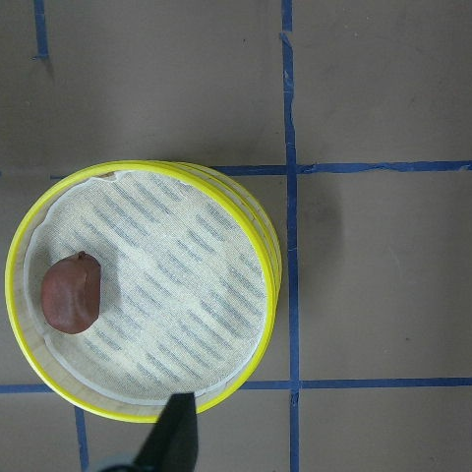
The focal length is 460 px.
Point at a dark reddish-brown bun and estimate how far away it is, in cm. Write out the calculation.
Location: (70, 292)
Edges: (68, 333), (71, 256)
Apparent span = sqrt((71 - 68)^2 + (333 - 256)^2) = 77 px
Real span: about 6.5 cm
Distance from the camera = focal length * real span / apparent span = 460 * 6.5 / 77 = 38.8 cm
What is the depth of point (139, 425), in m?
0.520
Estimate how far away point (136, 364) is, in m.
0.412
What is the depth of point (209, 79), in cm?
45.2
